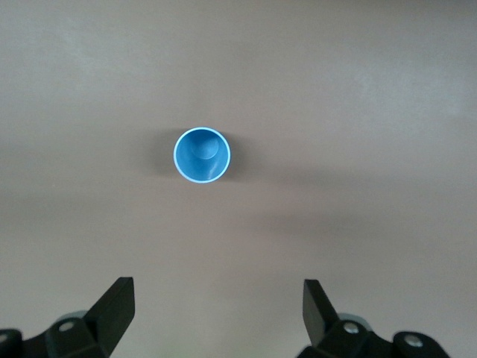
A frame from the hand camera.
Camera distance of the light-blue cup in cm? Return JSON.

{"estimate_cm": 50.1}

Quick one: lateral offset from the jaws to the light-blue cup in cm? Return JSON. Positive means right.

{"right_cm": -5.3}

